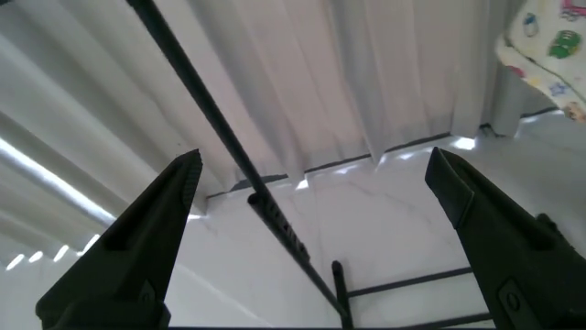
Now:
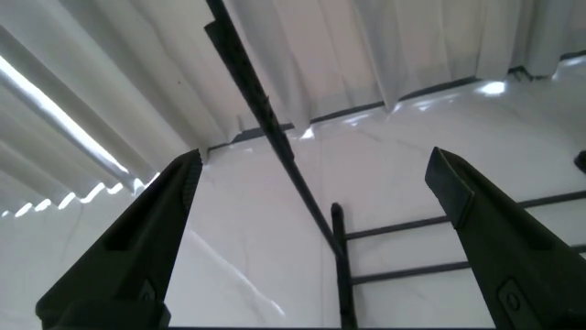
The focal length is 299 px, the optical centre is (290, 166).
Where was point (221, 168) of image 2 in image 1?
[220, 217]
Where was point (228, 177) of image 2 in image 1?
[229, 229]
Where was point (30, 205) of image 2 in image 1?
[23, 256]
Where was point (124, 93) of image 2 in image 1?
[126, 161]
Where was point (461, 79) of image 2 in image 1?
[438, 134]
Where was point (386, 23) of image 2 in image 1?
[372, 91]
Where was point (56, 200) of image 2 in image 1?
[50, 253]
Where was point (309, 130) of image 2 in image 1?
[304, 181]
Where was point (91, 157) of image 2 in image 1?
[90, 215]
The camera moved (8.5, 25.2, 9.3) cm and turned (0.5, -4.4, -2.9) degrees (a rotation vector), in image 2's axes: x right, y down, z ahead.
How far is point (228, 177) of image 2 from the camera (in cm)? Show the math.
In image 1: (229, 229)
Lens distortion: small
Corrected for the turn = (229, 229) rotated by (-0.5, 4.4, 2.9) degrees = (249, 228)
Parallax in y = 228 - 177 = 51 px
Pixels from centre = 228 - 166 = 62 px
Depth = (focal length * move down - pixels from centre * move ahead) / parallax = (299 * 25.2 - 62 * 9.3) / 51 = (7534.8 - 576.6) / 51 = 6958.2 / 51 = 136.4 cm
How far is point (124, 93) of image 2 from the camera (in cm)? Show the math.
In image 1: (126, 161)
Lens distortion: small
Corrected for the turn = (126, 161) rotated by (-0.5, 4.4, 2.9) degrees = (155, 156)
Parallax in y = 156 - 93 = 63 px
Pixels from centre = 156 - 166 = -10 px
Depth = (focal length * move down - pixels from centre * move ahead) / parallax = (299 * 25.2 - (-10) * 9.3) / 63 = (7534.8 - (-93)) / 63 = 7627.8 / 63 = 121.1 cm
